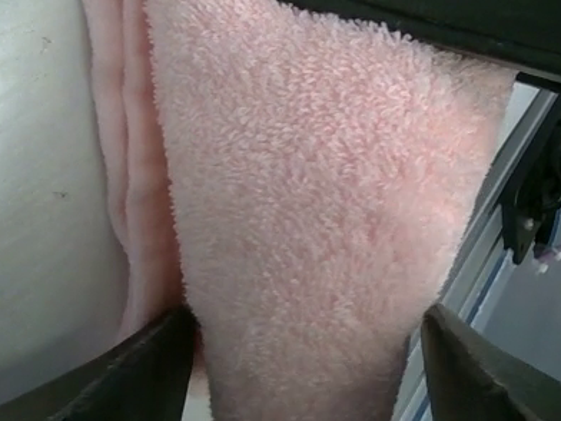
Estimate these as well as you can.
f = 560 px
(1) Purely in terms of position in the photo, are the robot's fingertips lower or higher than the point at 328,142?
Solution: lower
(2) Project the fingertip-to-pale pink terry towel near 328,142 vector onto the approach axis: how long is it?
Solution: ~5 mm
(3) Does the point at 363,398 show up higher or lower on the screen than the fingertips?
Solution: lower
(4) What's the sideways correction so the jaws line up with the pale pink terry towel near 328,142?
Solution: right: 6 mm
